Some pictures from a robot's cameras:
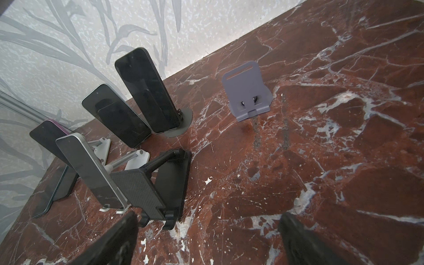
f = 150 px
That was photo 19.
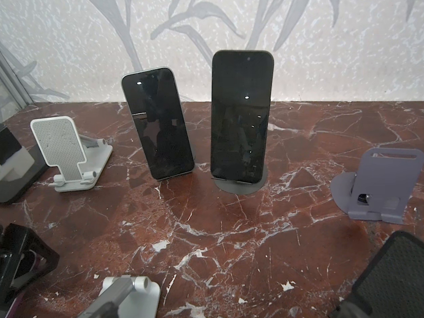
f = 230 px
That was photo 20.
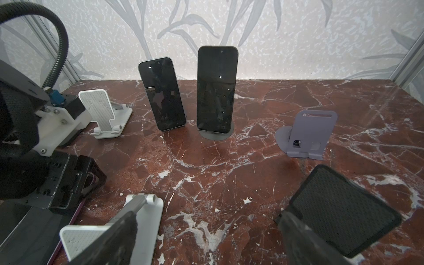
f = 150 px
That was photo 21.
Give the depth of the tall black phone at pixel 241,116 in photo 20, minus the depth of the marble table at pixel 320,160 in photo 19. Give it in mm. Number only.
85
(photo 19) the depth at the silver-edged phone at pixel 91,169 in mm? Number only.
247
